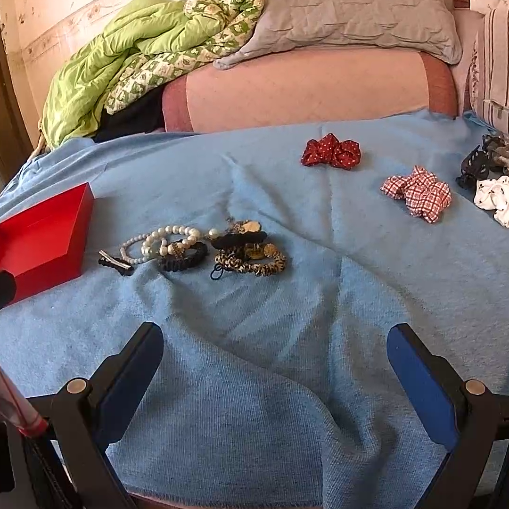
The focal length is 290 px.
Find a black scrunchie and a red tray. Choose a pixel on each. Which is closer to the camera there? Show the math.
Black scrunchie: at (168, 264), depth ≈ 27.7 cm
Red tray: at (38, 244), depth ≈ 35.4 cm
Comparison: 27.7 < 35.4
Answer: black scrunchie
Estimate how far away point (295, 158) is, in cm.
46.7
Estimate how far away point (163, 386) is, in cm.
17.7
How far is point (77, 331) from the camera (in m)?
0.22
